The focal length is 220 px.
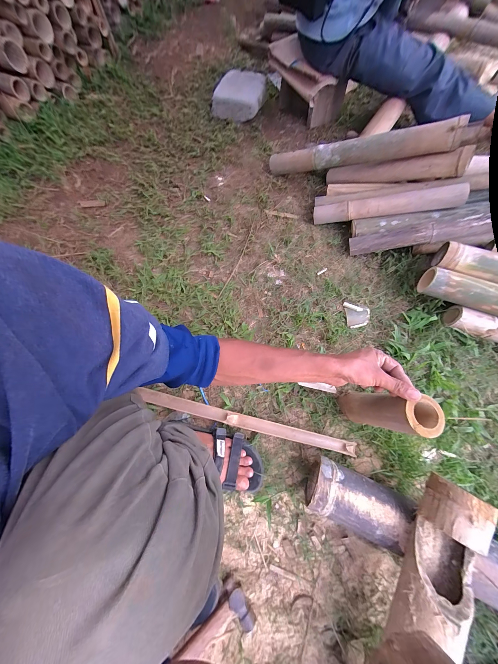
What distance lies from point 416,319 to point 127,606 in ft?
2.519

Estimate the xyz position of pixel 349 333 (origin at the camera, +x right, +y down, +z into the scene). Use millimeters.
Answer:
(294, 4, 654)

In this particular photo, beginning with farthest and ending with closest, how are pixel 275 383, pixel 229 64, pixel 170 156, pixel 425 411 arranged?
pixel 229 64 > pixel 170 156 > pixel 275 383 > pixel 425 411

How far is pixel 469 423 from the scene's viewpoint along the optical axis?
0.551m

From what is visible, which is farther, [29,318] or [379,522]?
[379,522]

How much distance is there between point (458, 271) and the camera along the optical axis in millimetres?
576

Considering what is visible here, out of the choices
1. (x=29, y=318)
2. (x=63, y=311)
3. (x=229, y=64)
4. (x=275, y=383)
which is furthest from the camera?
(x=229, y=64)

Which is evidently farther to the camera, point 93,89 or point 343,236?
point 93,89

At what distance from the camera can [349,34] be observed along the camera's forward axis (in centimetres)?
71.7

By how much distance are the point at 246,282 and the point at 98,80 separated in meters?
1.411

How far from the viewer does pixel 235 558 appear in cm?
49.1

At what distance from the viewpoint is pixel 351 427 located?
22.15 inches

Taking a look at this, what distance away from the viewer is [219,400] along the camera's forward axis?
61.6 cm

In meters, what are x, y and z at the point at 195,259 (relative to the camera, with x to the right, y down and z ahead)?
(-0.175, -0.240, 0.734)

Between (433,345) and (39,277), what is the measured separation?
2.592ft

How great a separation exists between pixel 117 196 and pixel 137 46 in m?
0.957

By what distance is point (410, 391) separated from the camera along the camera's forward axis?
0.355 metres

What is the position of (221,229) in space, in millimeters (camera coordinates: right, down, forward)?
(-99, -364, 790)

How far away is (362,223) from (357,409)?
57.3 centimetres

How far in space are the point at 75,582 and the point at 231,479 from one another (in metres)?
0.442

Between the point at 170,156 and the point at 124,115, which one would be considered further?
the point at 124,115

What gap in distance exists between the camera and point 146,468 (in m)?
0.170

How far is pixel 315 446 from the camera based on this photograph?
548 mm
